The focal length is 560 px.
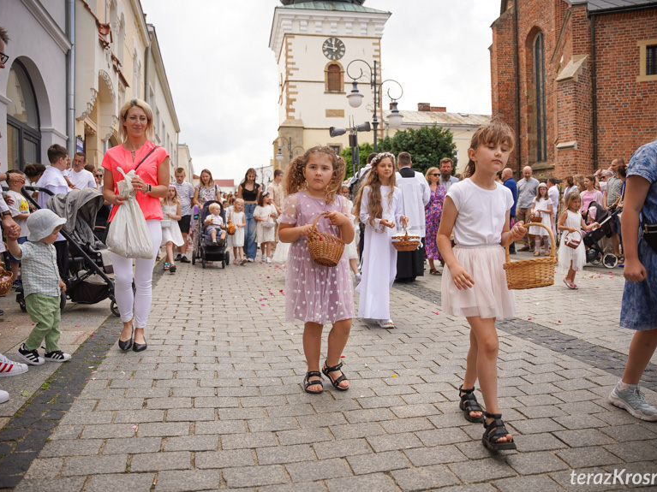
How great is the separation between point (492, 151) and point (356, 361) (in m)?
2.35

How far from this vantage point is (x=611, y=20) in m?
19.8

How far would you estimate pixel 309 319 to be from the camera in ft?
13.0

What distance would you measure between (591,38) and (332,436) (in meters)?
21.0

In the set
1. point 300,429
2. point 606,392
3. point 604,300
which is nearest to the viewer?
point 300,429

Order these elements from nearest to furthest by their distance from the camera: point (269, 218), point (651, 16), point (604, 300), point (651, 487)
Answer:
point (651, 487) → point (604, 300) → point (269, 218) → point (651, 16)

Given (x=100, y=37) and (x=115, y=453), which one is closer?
(x=115, y=453)

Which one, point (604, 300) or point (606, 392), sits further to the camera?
point (604, 300)

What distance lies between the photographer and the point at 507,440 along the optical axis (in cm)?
290

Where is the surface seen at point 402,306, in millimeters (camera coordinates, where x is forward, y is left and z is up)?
(7745, -1019, -842)

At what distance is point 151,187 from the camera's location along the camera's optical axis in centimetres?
502

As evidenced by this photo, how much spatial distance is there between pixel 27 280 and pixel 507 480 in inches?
151

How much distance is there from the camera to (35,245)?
15.2 feet

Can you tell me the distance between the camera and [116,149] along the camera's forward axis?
16.7 feet

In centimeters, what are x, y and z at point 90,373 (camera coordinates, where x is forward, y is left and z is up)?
(430, 183, -98)

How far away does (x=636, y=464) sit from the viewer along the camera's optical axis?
2.80 meters

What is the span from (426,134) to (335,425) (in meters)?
38.1

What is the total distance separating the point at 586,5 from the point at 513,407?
2036 cm

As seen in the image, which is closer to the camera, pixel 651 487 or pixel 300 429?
pixel 651 487

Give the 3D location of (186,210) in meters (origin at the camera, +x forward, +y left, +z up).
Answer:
(13.22, 3.36, 0.83)

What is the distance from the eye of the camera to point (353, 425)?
336 centimetres

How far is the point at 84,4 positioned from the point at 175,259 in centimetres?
681

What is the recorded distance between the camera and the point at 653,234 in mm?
3181
